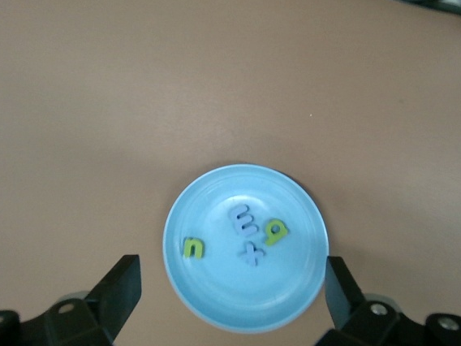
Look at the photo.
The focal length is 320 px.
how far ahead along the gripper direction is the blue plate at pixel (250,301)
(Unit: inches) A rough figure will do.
8

